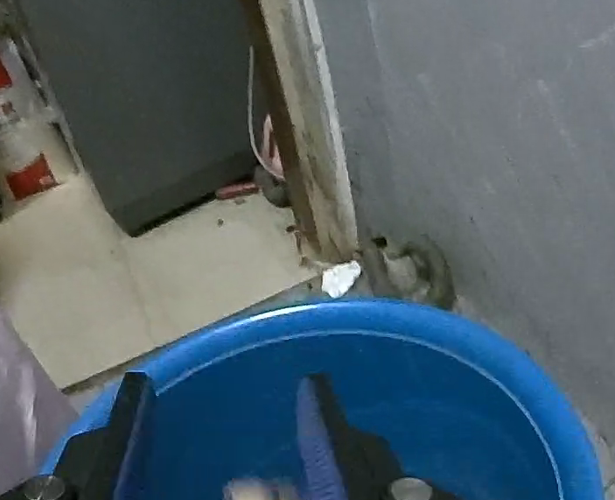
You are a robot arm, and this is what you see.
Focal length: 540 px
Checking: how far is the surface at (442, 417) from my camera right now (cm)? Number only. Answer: 30.3
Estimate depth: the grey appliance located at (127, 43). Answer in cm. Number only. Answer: 95.3
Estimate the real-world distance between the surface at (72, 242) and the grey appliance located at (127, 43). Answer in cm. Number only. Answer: 53.7
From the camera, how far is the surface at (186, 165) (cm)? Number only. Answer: 115.4
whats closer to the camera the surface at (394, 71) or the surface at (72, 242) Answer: surface at (394, 71)
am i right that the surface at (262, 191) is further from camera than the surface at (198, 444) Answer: Yes.
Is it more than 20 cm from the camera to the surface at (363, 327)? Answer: Yes.
